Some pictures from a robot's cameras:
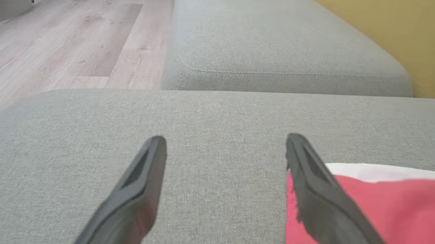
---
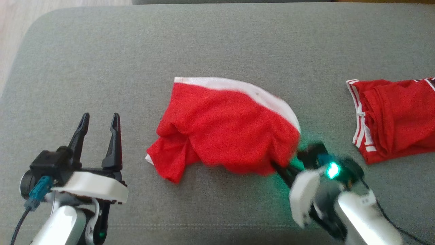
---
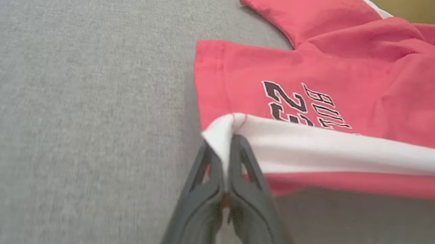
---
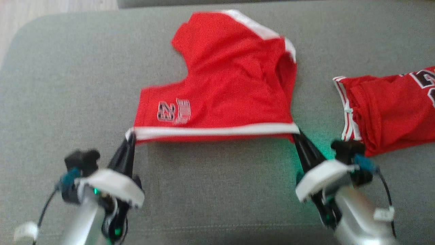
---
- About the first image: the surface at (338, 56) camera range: 67.1 centimetres
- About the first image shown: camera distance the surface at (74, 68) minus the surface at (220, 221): 105.7 centimetres
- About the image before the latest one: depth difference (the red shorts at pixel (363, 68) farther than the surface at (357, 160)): 13.3 centimetres
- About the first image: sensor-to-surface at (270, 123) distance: 38.6 centimetres
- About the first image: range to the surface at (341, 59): 66.6 centimetres
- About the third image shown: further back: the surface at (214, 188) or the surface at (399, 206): the surface at (399, 206)
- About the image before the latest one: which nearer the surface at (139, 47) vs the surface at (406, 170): the surface at (406, 170)
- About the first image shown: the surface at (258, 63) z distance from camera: 63.2 centimetres
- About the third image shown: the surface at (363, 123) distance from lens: 19.8 centimetres
